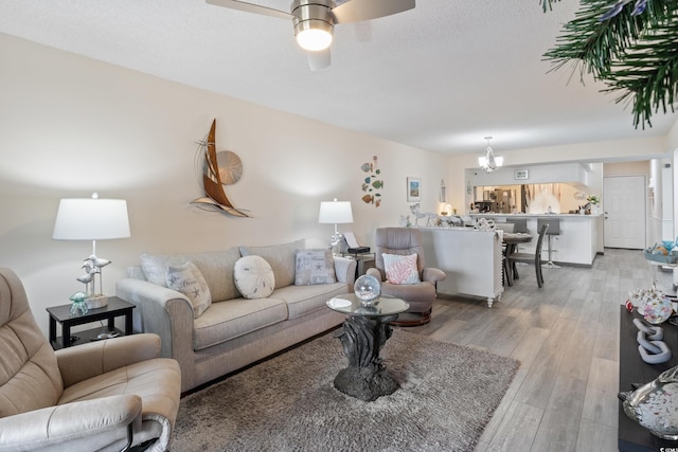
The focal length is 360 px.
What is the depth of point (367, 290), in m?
2.76
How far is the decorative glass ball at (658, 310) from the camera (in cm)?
216.4
